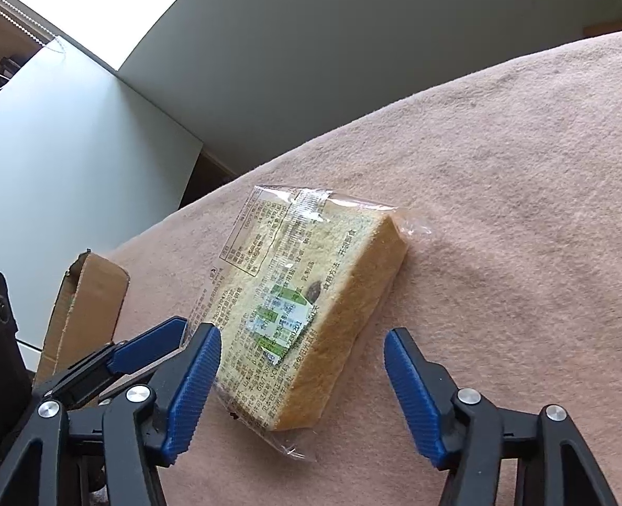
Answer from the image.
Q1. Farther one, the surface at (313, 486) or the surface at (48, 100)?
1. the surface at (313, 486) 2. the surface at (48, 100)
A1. 2

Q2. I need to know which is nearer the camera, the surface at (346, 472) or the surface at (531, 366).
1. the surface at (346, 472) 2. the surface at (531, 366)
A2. 2

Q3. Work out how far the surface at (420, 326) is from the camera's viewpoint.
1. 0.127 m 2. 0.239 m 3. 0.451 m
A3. 1

